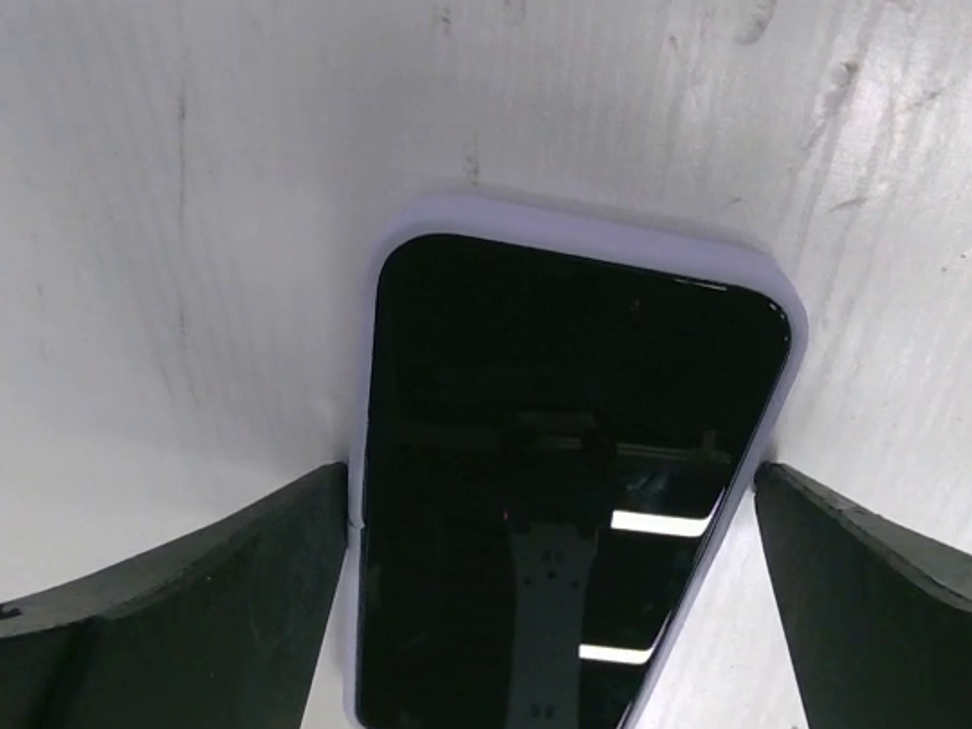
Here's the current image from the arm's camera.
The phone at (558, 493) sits 1cm from the gripper's fingertips.
